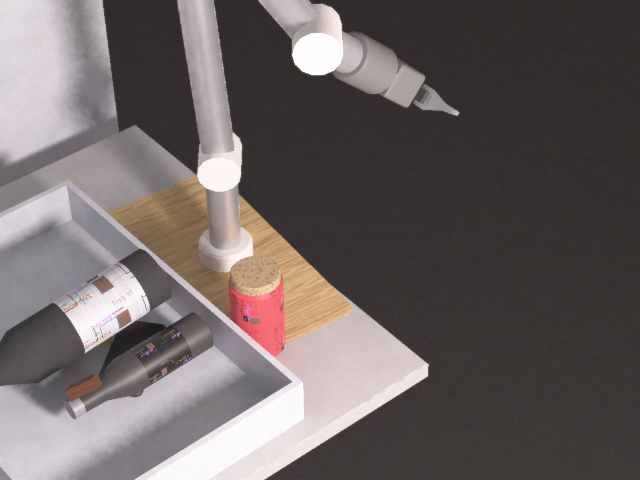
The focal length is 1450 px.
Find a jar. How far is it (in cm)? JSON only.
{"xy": [258, 301], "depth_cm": 207.6}
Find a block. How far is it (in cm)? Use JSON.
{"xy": [83, 387], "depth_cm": 201.5}
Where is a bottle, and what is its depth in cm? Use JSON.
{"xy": [147, 363], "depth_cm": 207.4}
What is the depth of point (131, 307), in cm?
212.4
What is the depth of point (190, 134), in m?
4.077
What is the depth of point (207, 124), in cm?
214.0
